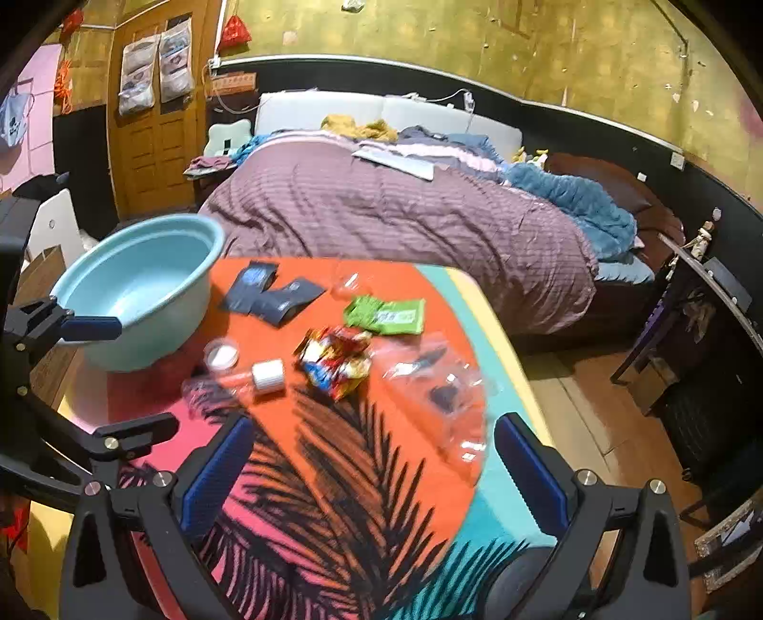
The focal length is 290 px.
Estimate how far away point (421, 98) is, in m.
1.745
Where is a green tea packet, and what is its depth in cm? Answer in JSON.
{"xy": [369, 313], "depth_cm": 35.0}
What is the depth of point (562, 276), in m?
0.788
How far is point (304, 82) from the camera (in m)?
1.530
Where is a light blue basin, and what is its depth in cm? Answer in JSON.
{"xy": [147, 276], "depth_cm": 35.1}
